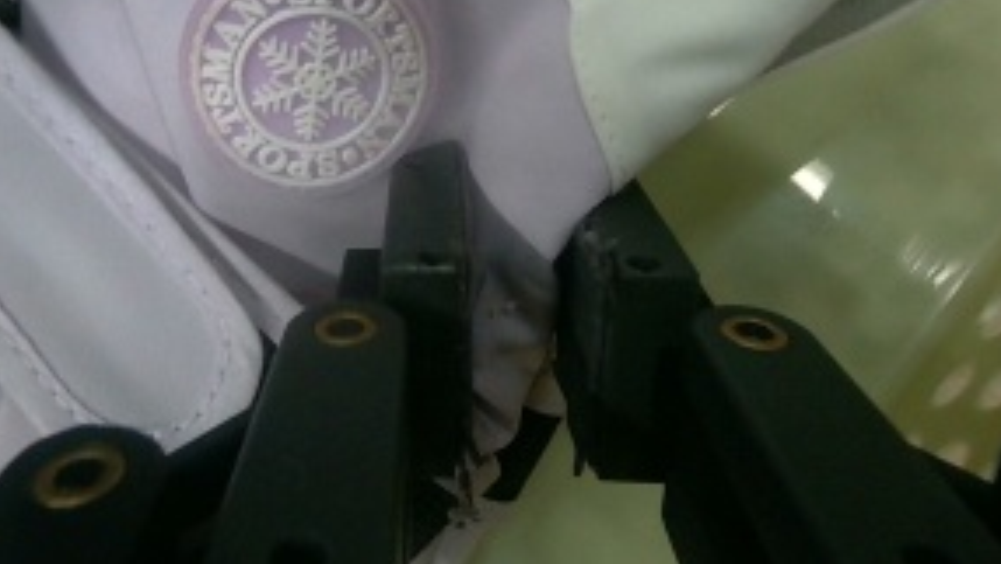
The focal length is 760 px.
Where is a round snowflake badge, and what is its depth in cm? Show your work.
Position in the image: (309, 71)
Opposite edges: (187, 71), (428, 71)
Apparent span = 428 - 187 = 241 px
Real span ~ 2.5 cm
Depth = focal length * real span / apparent span = 760 * 2.5 / 241 = 7.9 cm
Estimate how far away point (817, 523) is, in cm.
4.9
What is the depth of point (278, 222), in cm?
8.3
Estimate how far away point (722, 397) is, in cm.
6.3
